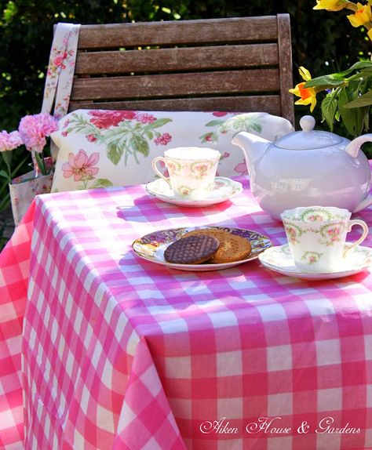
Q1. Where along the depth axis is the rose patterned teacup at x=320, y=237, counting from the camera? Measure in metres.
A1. The depth is 1.51 m.

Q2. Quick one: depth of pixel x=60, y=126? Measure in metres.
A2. I'd say 2.50 m.

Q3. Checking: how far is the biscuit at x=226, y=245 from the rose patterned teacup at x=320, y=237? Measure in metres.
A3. They're about 0.14 m apart.

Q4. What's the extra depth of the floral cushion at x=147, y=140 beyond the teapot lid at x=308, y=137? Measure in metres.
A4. Something like 0.72 m.

